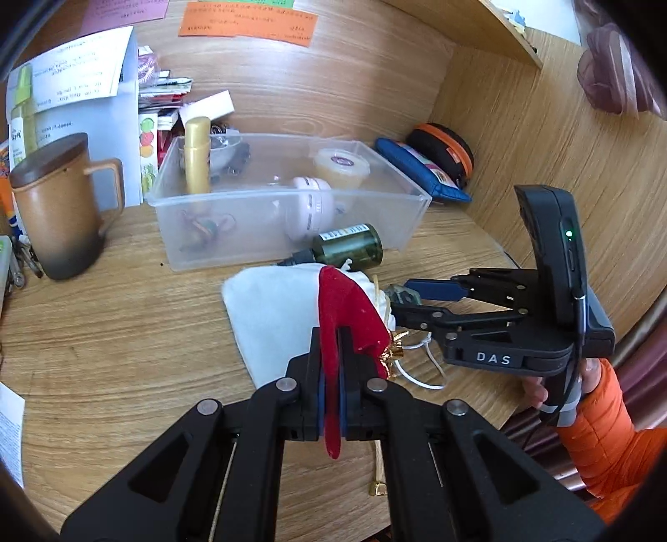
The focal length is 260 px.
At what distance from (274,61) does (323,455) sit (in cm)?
48.0

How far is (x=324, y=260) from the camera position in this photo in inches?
8.10

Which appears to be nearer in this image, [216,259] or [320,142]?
[216,259]

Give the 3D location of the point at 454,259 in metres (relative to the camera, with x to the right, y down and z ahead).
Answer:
(0.165, -0.014, 0.323)

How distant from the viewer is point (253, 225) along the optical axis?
194mm

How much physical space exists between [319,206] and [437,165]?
338 millimetres

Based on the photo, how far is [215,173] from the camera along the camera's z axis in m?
0.306

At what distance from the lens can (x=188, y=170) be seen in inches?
8.25

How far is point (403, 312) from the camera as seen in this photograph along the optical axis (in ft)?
0.599

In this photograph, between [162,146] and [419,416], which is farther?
[162,146]

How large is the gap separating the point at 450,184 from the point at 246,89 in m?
0.385

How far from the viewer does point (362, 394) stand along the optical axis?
0.074m

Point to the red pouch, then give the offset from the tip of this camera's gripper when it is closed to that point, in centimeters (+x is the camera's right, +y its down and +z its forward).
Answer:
[342, 309], offset (0.4, -1.7, -1.6)

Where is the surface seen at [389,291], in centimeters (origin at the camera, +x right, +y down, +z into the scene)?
(4.7, 1.8, 21.2)

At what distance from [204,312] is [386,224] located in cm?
18.8

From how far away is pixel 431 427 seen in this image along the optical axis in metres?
0.061

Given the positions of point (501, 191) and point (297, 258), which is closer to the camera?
point (297, 258)

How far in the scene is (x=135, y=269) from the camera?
0.180 m
